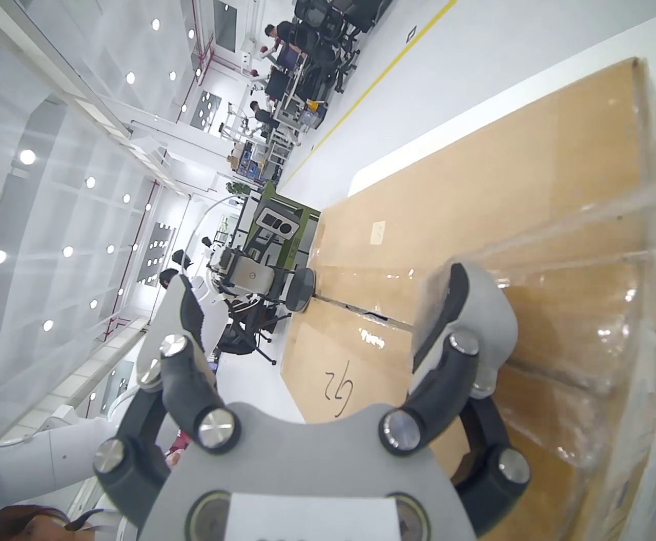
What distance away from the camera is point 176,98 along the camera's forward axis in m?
5.643

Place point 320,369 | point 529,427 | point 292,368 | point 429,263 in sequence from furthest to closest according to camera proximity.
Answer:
1. point 292,368
2. point 320,369
3. point 429,263
4. point 529,427

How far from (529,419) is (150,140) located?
6702 mm

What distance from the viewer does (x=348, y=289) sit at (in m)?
0.226

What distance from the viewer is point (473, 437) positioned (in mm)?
71

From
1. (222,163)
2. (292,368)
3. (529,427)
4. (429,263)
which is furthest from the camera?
(222,163)

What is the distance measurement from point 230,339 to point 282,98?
3.692 meters

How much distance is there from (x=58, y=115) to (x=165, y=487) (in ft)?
19.086

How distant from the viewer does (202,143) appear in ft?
17.159

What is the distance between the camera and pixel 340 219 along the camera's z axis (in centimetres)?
28.4

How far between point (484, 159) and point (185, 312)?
0.159 meters

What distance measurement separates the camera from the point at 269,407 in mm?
2327

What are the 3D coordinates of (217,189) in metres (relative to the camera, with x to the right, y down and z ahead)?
(-2.651, -1.843, 6.309)

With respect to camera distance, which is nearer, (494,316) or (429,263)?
(494,316)

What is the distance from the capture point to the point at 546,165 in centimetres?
9.4

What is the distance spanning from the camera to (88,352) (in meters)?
5.318

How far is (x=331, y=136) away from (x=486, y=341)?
368.2 centimetres

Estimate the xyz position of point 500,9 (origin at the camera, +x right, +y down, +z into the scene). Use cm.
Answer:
(108.4, -149.8, 126.1)

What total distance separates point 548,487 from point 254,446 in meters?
0.096

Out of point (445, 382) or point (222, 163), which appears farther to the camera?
point (222, 163)

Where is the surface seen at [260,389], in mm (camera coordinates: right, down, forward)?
(-657, 1417, 2666)

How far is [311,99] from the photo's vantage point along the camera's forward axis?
12.387 feet
